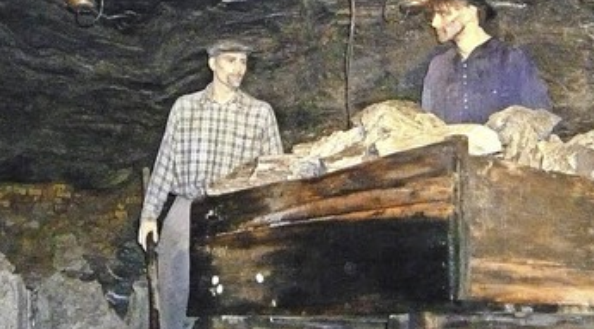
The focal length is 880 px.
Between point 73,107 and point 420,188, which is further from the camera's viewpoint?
point 73,107

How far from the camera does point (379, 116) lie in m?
4.16

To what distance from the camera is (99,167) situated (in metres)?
8.25

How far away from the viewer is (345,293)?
3.89 meters

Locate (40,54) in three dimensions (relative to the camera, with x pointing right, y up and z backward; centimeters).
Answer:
(-225, 97, -773)

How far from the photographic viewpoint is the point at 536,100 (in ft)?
16.4

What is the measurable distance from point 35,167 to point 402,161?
5.24 m

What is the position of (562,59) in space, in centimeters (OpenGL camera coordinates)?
(189, 74, -643)

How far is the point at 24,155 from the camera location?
8.05 m

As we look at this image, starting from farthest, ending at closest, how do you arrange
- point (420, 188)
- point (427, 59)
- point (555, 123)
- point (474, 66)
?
point (427, 59)
point (474, 66)
point (555, 123)
point (420, 188)

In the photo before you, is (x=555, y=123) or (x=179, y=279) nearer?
(x=555, y=123)

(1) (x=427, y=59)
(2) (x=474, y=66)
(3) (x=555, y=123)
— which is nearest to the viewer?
(3) (x=555, y=123)

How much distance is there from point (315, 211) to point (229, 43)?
190 cm

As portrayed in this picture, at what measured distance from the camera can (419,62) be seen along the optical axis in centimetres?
714

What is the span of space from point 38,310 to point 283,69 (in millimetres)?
2939

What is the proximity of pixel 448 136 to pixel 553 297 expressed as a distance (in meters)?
0.84

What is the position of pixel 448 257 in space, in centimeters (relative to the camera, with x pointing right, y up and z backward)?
(60, -37, -350)

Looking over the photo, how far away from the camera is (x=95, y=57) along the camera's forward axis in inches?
309

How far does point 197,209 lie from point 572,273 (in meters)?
2.04

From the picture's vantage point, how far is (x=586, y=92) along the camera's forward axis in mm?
6262

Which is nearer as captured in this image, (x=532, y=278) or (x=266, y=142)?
(x=532, y=278)

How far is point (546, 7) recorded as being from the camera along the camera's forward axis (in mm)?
6490

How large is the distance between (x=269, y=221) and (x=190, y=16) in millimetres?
3769
